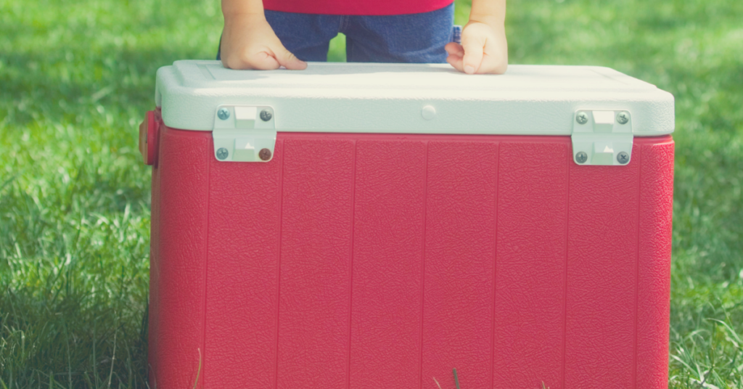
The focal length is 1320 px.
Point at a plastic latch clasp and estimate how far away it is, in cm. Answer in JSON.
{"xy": [601, 137], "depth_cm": 139.0}
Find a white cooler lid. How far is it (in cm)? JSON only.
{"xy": [411, 97], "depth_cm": 137.7}
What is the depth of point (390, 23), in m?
1.80
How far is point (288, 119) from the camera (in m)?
1.37
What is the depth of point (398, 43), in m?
1.82
